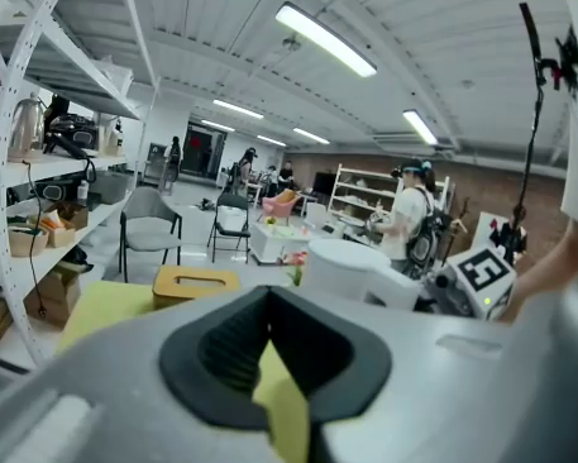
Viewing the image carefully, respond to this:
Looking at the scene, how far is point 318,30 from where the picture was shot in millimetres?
1111

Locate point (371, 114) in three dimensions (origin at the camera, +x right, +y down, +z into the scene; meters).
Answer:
(1.784, -2.344, 3.382)

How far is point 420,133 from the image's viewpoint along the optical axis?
8.900 feet

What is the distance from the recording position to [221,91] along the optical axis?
350.4cm

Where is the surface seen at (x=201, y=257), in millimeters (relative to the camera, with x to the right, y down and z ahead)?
(-1059, 348, 2221)

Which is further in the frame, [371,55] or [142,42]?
[371,55]

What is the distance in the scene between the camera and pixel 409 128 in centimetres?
343.6

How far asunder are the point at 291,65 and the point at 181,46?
171.5 cm

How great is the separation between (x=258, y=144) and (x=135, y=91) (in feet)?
12.04

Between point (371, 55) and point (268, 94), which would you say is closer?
point (371, 55)

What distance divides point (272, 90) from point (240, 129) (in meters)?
1.44

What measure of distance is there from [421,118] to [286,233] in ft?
8.75

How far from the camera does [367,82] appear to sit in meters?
2.30

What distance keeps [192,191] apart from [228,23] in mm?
4006

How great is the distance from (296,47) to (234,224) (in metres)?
2.10

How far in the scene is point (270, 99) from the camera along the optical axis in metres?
3.58

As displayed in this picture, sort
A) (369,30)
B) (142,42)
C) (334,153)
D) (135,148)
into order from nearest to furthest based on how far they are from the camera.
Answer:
(142,42), (369,30), (135,148), (334,153)

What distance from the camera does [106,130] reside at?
0.89 m

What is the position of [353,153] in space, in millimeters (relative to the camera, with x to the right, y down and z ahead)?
(1861, -2123, 4989)

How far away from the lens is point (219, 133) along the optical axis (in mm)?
4237

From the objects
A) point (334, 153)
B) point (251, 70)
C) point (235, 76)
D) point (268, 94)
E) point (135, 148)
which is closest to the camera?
point (251, 70)

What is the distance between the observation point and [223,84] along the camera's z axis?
10.156 feet

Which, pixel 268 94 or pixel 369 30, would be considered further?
pixel 268 94
